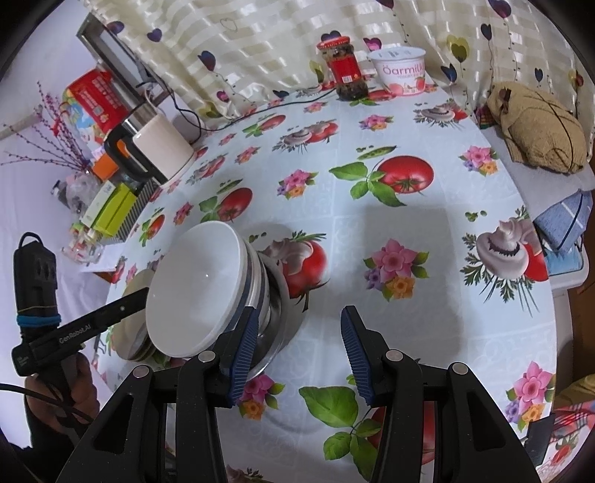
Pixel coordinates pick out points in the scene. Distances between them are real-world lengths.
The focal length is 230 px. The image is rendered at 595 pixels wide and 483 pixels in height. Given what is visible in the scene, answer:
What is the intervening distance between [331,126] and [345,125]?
27mm

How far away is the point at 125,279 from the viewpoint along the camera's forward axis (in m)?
0.404

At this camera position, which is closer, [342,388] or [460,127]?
[342,388]

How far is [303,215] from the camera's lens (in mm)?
261

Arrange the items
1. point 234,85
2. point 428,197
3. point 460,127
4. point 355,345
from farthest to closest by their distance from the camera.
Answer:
point 234,85 > point 460,127 > point 428,197 > point 355,345

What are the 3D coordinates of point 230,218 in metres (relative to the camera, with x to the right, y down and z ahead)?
(-0.096, -0.050, 0.321)

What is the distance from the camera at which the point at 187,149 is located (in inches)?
20.69

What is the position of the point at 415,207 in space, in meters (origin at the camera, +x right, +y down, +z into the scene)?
(0.119, -0.046, 0.203)

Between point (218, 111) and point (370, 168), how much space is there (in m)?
0.545

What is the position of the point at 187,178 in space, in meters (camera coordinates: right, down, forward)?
(-0.265, -0.182, 0.491)

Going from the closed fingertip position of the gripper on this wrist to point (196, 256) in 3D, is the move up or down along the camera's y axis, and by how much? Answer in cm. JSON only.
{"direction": "up", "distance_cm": 3.3}

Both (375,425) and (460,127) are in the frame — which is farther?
(460,127)

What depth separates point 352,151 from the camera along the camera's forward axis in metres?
0.285

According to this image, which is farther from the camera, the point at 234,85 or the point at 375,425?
the point at 234,85

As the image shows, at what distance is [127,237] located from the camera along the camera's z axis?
52.3 cm

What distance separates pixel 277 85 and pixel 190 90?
24.0 centimetres

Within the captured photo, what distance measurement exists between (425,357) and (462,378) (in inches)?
3.72

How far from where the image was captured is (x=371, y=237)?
0.687 feet

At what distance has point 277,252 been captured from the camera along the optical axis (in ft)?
0.818

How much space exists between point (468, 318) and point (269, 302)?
0.514 feet

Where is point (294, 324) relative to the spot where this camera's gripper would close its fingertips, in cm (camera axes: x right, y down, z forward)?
(-0.3, 2.8, 7.0)

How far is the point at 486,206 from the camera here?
0.544 ft

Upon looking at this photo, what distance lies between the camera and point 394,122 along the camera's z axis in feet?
0.940

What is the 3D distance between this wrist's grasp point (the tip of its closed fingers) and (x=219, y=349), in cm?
5.7

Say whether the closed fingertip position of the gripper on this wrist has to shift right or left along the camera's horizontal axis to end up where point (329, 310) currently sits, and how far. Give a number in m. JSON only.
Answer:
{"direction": "right", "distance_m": 0.027}

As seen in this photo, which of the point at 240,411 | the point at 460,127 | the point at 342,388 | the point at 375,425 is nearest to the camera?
the point at 375,425

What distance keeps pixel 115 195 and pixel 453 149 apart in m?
0.784
